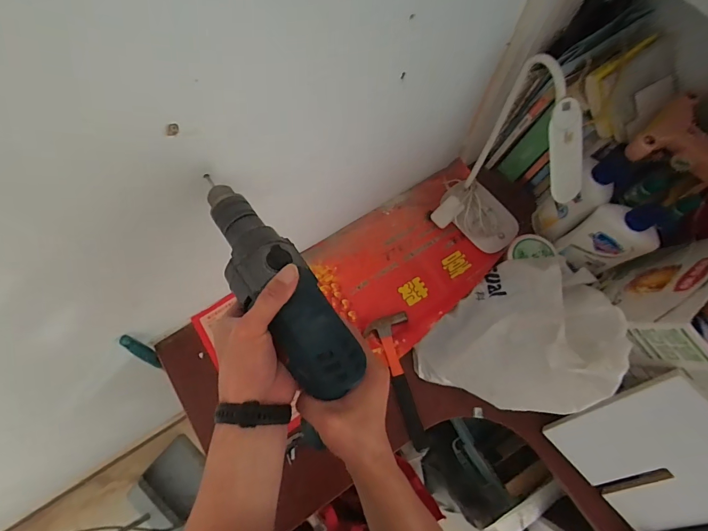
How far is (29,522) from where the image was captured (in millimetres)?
1242

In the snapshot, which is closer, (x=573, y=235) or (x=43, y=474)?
(x=573, y=235)

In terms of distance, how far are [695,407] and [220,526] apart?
0.57m

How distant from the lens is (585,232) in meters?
0.64

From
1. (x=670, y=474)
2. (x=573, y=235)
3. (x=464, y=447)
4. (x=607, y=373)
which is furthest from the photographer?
(x=464, y=447)

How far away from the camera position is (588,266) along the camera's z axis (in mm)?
668

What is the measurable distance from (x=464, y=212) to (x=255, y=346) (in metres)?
0.55

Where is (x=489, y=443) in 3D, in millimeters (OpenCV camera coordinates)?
(361, 477, 985)

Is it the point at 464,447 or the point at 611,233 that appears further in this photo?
the point at 464,447

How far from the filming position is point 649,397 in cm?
52.2

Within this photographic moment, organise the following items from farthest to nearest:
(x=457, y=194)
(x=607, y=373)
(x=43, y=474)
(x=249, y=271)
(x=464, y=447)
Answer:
1. (x=43, y=474)
2. (x=464, y=447)
3. (x=457, y=194)
4. (x=607, y=373)
5. (x=249, y=271)

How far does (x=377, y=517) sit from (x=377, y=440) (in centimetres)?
8.0

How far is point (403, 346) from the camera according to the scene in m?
0.68

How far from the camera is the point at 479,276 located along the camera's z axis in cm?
71.4

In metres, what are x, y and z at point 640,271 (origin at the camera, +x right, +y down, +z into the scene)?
(0.489, 0.010, 0.629)

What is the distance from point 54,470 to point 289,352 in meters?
1.48

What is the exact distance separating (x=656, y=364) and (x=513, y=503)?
69.8 cm

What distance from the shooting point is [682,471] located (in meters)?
0.52

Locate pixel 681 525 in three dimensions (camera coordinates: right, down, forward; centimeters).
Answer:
(48.0, 38.1, 54.0)

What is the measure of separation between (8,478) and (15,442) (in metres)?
0.12

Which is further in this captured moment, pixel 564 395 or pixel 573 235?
pixel 573 235

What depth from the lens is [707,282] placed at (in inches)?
19.94

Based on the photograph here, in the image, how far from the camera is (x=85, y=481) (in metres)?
1.28
